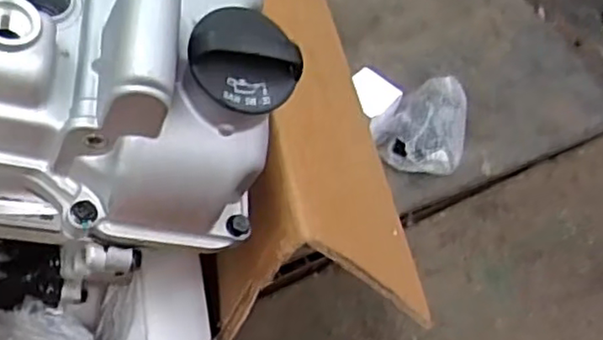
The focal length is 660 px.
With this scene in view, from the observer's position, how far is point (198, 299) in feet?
1.888

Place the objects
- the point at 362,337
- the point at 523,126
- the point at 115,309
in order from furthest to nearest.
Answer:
the point at 523,126
the point at 362,337
the point at 115,309

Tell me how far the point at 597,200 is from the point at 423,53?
346 mm

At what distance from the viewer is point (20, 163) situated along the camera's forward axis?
0.330 meters

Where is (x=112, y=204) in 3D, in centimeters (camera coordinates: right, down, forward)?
(-9.6, 1.8, 32.9)

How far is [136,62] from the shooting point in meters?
0.283

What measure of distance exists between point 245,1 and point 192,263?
0.937 ft

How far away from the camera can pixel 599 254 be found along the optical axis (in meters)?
0.939

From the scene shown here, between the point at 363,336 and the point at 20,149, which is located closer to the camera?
the point at 20,149

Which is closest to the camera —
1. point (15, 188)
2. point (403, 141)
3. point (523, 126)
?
point (15, 188)

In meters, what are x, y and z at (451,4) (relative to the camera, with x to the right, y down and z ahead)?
(0.252, -0.278, 1.156)

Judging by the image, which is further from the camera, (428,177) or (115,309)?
(428,177)

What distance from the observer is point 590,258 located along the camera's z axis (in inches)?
36.82

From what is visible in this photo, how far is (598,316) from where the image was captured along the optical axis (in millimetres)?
896

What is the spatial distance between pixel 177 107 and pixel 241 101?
3.3 cm

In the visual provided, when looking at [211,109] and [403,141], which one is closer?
[211,109]

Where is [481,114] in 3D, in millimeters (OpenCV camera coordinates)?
(276, -85, 1043)

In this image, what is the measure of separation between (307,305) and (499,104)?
1.496ft

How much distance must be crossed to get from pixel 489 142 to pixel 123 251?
0.776m

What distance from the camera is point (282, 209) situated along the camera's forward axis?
0.379 m

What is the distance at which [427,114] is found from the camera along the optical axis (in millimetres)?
923

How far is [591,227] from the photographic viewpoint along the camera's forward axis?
0.964 meters

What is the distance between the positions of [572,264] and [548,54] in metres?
0.375
